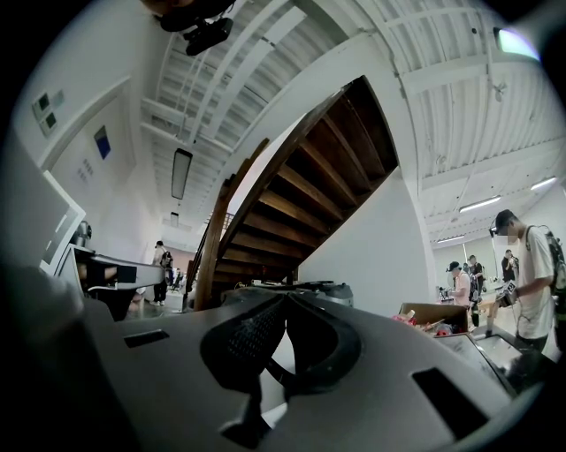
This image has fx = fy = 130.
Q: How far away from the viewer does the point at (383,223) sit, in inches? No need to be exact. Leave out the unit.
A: 59
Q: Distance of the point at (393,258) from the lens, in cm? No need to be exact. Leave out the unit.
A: 132
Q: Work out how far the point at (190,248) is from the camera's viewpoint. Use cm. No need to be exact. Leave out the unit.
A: 553
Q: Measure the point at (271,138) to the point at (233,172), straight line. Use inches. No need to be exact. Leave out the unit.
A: 31
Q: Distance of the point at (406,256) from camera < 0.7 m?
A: no
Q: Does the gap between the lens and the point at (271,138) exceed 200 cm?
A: no
